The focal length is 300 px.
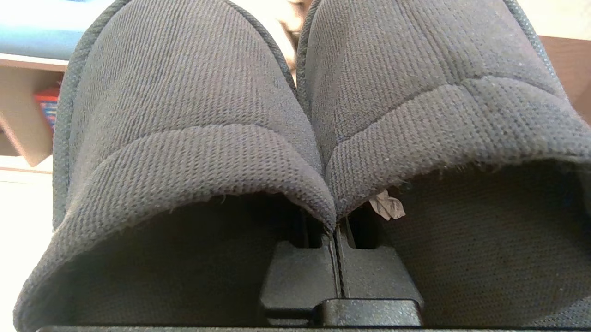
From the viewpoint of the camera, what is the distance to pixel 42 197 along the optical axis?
929 mm

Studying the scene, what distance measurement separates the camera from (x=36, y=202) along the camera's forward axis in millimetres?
913

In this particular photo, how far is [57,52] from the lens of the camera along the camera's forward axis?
0.701 m

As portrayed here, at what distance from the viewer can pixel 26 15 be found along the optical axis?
2.199 ft

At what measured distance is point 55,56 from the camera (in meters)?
0.707

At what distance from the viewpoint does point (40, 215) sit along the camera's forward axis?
0.881m

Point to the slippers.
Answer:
[194, 139]

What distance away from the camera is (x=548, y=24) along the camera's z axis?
590mm
